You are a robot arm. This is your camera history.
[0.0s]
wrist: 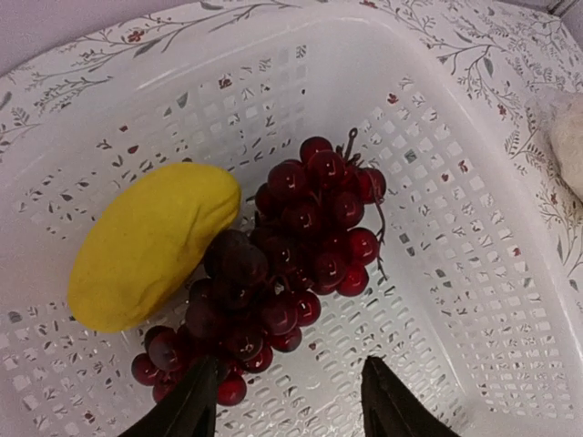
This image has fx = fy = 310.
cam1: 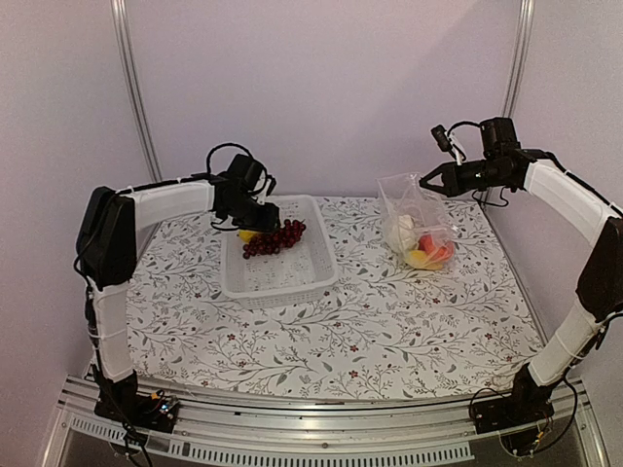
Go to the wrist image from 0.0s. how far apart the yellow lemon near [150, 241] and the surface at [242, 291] About 49 mm.
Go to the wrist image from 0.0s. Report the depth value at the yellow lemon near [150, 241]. Looks like 132 mm.
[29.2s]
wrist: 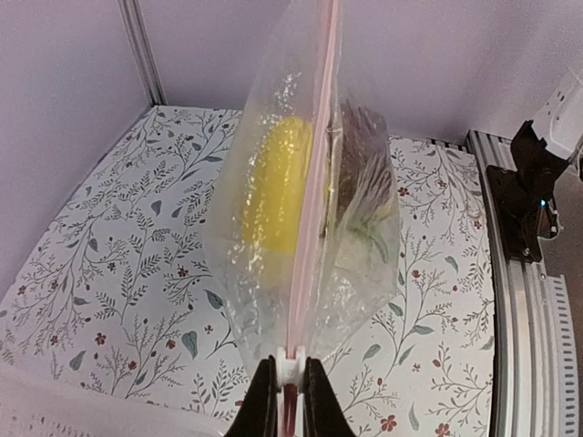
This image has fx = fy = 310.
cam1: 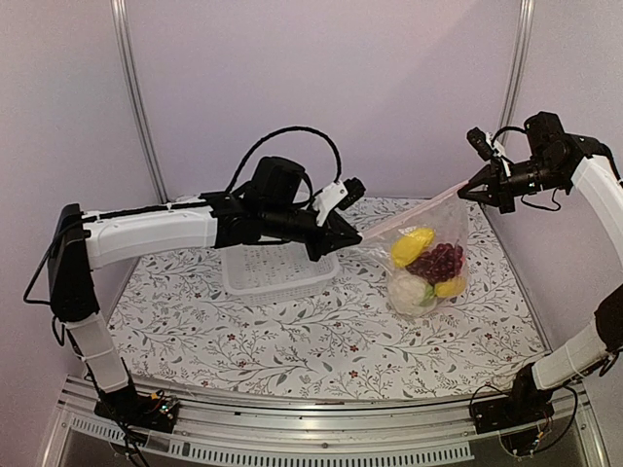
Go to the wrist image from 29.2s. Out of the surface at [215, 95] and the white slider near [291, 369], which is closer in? The white slider near [291, 369].
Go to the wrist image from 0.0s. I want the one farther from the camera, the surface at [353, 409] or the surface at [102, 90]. the surface at [353, 409]
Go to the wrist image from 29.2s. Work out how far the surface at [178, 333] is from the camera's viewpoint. Around 330 mm.
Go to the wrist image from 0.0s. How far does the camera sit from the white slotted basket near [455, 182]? Maybe 145 mm.
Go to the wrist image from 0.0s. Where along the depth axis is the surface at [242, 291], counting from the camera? Close to 142 mm.
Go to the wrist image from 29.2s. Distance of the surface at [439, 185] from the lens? Maybe 467 mm.
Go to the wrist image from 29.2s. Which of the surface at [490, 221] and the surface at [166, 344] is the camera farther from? The surface at [490, 221] is farther.
